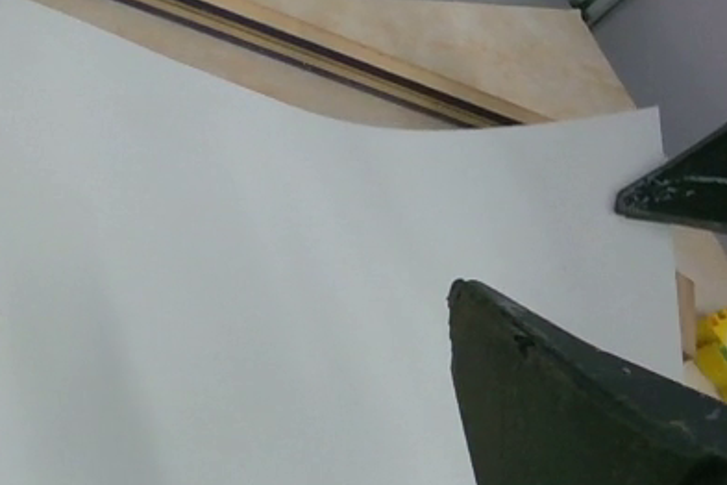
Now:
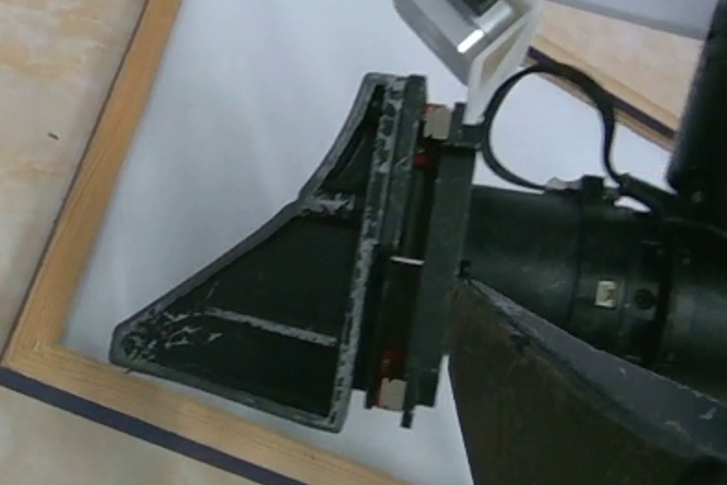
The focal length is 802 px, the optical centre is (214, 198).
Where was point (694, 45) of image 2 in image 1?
[533, 13]
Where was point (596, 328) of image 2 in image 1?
moved
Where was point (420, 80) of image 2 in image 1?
moved
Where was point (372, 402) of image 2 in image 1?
moved
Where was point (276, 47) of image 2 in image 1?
[64, 110]
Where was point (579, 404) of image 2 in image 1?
on the gripper
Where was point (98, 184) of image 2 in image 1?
out of view
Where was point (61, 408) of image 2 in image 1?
out of view
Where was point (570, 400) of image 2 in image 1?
on the gripper
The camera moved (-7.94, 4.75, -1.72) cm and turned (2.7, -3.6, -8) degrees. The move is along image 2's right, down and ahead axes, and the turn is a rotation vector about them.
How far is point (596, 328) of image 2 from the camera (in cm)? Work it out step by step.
Same point in image 1: it moved, so can't triangulate
Estimated depth ≈ 21.9 cm
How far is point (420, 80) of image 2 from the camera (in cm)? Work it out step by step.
Same point in image 1: it moved, so can't triangulate
Estimated depth ≈ 22.0 cm
